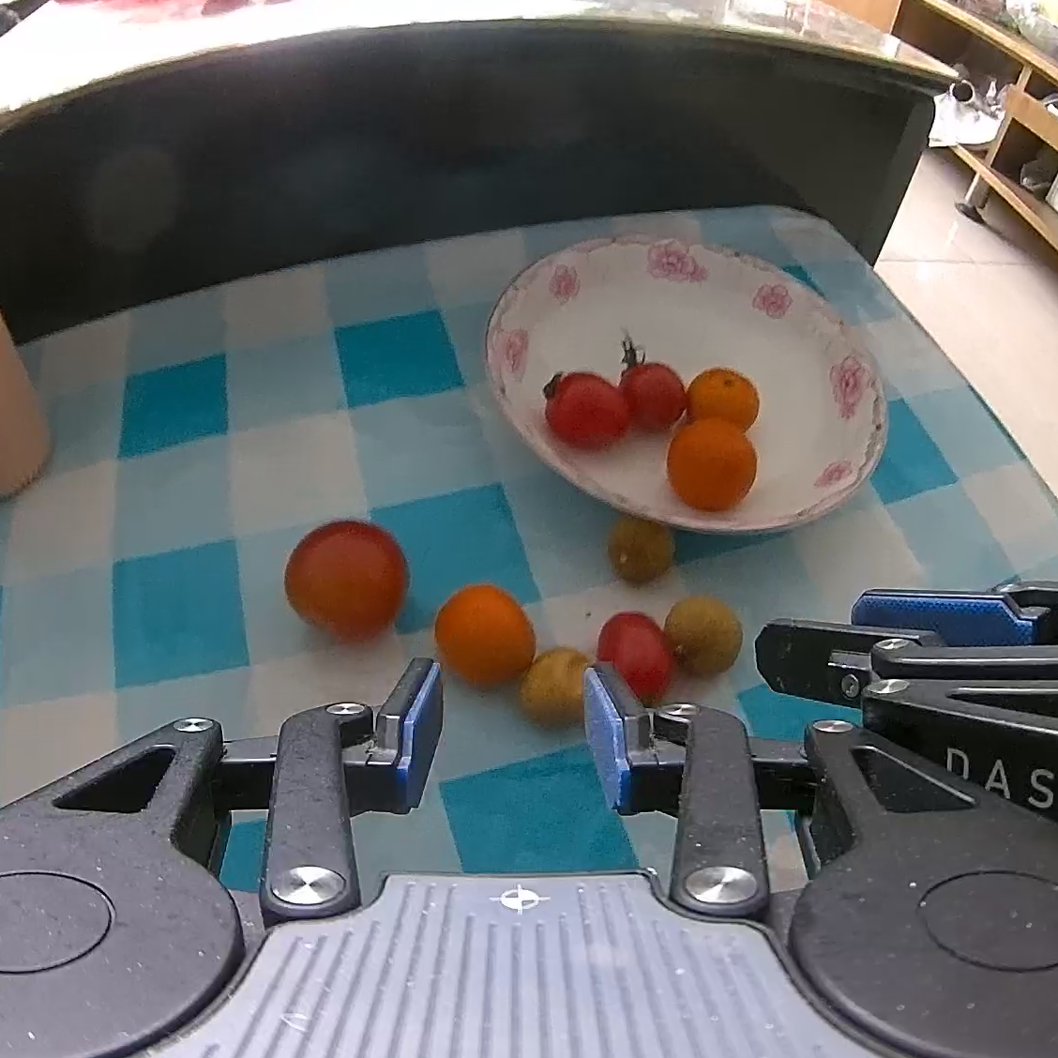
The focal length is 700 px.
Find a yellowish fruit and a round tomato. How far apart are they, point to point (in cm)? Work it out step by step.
Yellowish fruit: at (554, 680), depth ≈ 22.6 cm
Round tomato: at (585, 405), depth ≈ 28.1 cm
Gap in the image plane ≈ 10.0 cm
Depth gap = 28.1 - 22.6 = 5.5 cm
Distance = √(gap in the image plane² + depth gap²) = √(10.0² + 5.5²) = 11.4 cm
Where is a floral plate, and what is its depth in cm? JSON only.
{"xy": [695, 308], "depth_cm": 35.1}
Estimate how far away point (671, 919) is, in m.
0.057
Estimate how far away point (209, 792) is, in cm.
8.5
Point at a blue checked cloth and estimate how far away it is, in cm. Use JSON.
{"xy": [106, 604], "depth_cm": 24.8}
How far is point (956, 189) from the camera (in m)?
1.207
